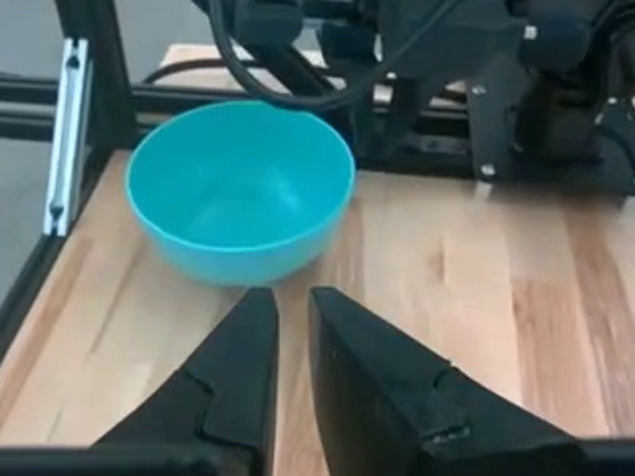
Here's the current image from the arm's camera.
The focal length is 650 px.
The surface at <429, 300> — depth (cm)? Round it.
That's 44 cm.

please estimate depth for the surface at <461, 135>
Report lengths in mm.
That's 553 mm.

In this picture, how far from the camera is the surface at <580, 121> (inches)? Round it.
About 19 in from the camera.

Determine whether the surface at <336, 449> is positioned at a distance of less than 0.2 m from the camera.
Yes.

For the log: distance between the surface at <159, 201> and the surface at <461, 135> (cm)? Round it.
Just about 26 cm.

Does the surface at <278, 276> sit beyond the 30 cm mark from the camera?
Yes.

